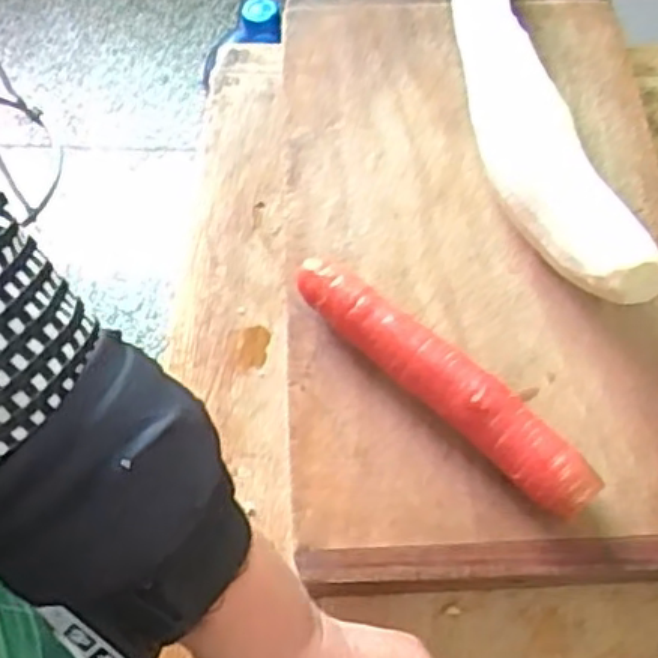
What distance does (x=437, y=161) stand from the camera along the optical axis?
56.7 cm

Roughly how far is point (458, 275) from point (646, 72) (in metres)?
0.25

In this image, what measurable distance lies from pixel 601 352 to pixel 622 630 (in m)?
0.15

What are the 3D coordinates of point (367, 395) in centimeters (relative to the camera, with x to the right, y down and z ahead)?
(2.1, 3.7, 48.9)

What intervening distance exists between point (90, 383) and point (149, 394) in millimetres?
25

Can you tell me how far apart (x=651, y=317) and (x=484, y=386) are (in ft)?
0.41

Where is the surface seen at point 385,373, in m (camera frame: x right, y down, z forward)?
(0.031, 0.024, 0.487)

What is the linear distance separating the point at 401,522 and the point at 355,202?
205 millimetres

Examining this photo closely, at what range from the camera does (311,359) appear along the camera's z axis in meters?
0.50

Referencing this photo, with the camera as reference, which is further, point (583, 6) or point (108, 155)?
point (108, 155)

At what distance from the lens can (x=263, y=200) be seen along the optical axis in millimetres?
593

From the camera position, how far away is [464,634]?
0.46m

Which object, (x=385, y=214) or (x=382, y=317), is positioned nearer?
(x=382, y=317)

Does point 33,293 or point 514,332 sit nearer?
point 33,293

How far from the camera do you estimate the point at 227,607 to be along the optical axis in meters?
0.33

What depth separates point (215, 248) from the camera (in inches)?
22.66

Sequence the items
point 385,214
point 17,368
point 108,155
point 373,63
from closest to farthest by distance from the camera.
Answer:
point 17,368, point 385,214, point 373,63, point 108,155

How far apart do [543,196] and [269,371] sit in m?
0.19

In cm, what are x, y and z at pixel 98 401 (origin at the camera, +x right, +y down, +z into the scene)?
(-8.0, 2.5, 30.7)

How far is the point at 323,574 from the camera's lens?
1.461 ft

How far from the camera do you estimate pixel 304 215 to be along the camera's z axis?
54.5cm

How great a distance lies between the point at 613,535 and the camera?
449mm

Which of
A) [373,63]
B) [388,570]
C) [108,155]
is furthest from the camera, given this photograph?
[108,155]
